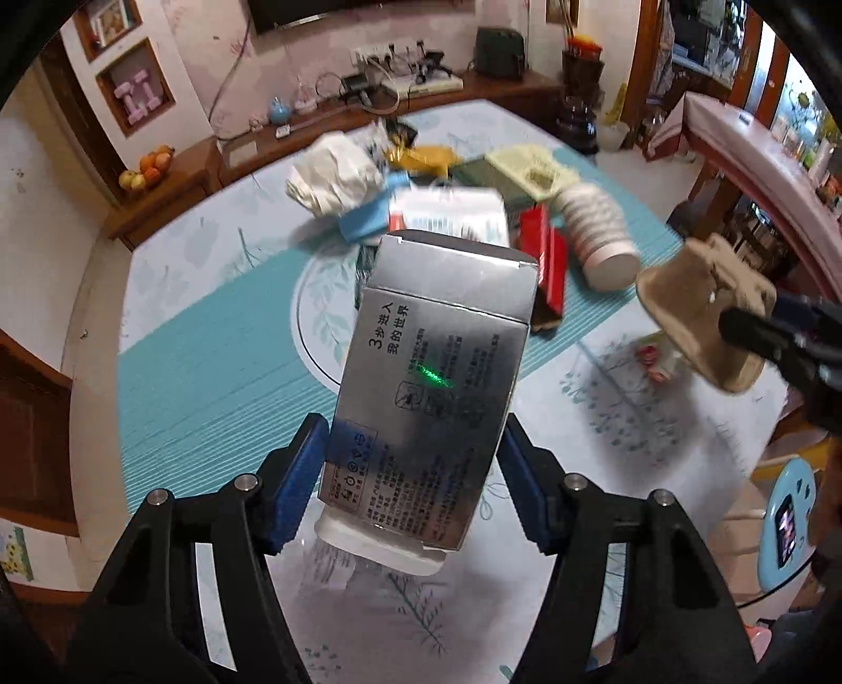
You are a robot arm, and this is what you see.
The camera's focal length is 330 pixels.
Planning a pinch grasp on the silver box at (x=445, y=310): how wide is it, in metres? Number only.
0.052
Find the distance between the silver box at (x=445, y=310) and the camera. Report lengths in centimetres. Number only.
9.7
